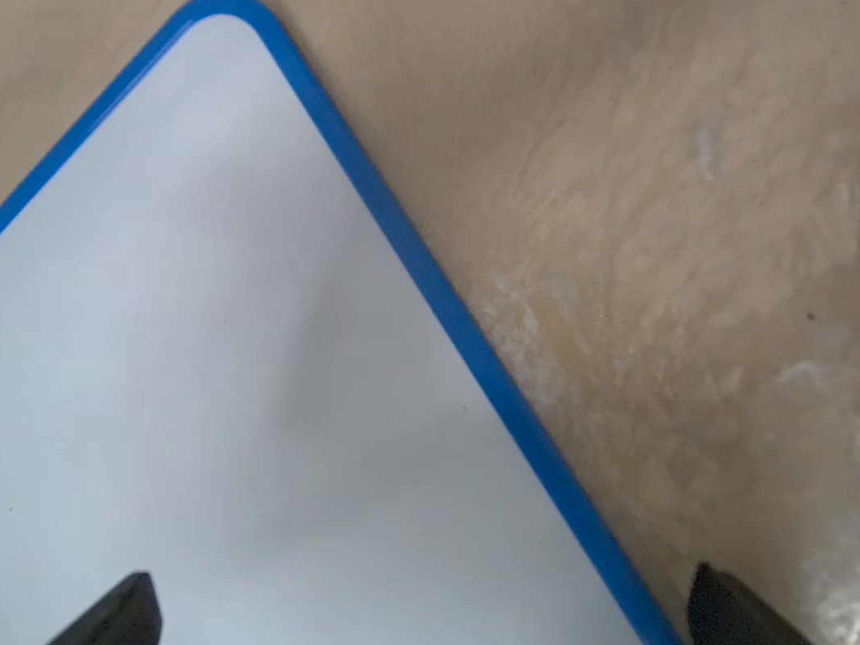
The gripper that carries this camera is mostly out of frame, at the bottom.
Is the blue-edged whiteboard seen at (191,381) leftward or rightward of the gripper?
Left for the blue-edged whiteboard seen at (191,381).
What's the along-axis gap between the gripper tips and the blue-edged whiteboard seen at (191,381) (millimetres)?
56 millimetres in the pointing direction.
